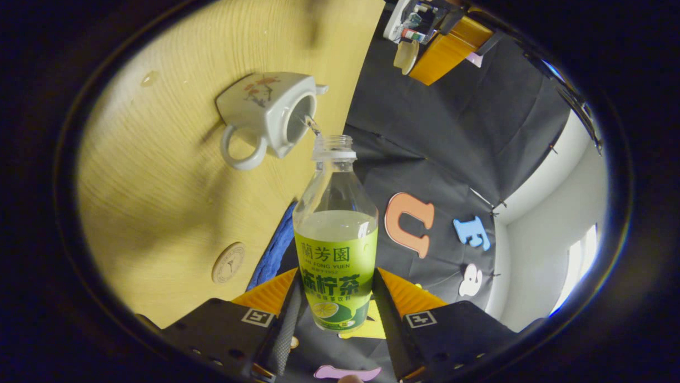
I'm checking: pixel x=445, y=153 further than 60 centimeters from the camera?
yep

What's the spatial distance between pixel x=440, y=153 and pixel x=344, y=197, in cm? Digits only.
97.2

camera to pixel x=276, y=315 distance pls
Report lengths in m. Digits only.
0.065

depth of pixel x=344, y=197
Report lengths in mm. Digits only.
105

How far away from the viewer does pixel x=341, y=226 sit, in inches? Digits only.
3.9

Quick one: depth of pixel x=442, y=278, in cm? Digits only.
70.3

